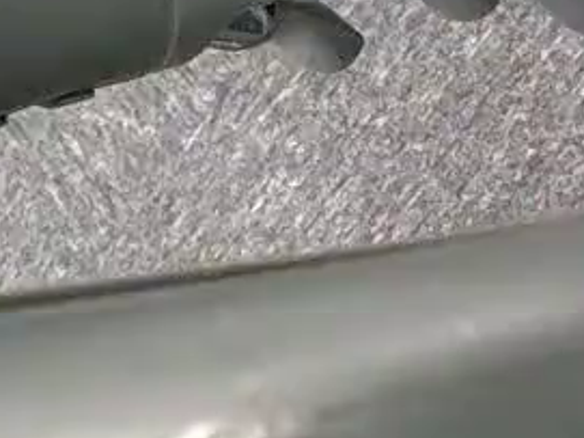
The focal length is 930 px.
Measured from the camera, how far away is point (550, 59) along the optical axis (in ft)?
2.321

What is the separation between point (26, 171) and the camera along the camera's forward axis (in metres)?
1.054

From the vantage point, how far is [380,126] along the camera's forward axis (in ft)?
2.616

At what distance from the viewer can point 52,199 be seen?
1.030 m

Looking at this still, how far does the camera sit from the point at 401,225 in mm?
782

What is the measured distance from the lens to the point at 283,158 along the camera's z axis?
0.857 m

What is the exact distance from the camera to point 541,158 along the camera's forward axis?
70.9 cm

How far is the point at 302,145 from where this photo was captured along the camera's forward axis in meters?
0.844

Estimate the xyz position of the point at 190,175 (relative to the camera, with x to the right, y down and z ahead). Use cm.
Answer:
(-9.2, -4.0, 92.2)

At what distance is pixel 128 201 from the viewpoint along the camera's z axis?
0.970 meters
